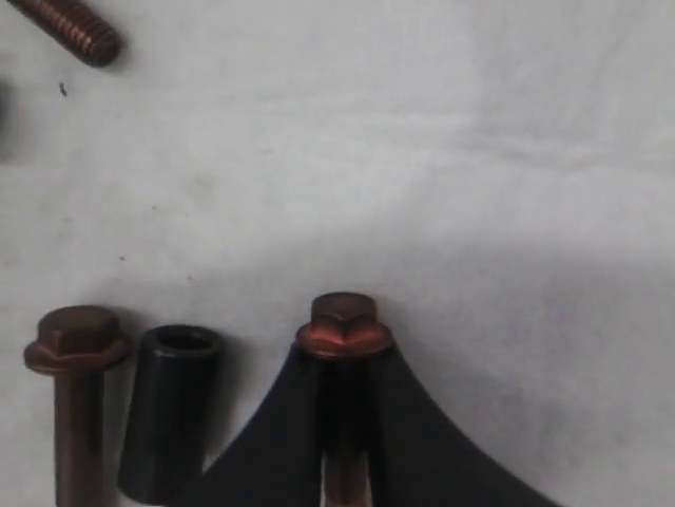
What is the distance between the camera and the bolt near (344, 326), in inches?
3.8 inches
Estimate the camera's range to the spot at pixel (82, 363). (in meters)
0.101 meters
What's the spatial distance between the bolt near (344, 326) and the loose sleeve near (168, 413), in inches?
1.5 inches
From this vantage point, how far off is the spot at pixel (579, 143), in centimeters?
10.4 centimeters
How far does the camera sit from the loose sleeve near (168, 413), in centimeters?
10.0 centimeters
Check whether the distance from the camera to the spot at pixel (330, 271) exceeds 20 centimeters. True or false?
false
